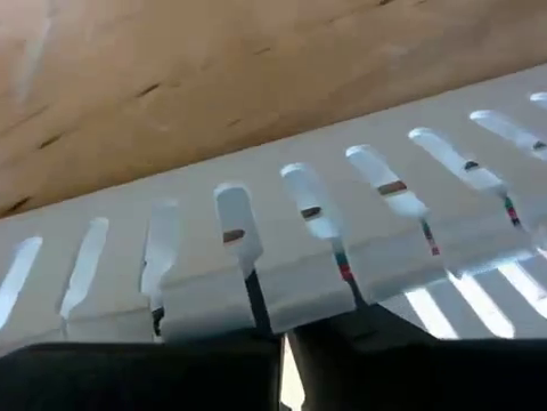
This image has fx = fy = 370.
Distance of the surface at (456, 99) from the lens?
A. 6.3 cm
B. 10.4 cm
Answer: B
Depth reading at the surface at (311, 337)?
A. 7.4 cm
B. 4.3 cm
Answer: A
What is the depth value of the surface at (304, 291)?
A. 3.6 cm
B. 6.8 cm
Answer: B
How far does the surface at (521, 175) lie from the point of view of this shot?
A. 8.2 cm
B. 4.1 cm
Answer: A
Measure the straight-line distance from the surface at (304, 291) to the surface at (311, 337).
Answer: 1.2 cm
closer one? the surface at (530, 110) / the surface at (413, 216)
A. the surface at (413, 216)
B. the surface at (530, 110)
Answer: A
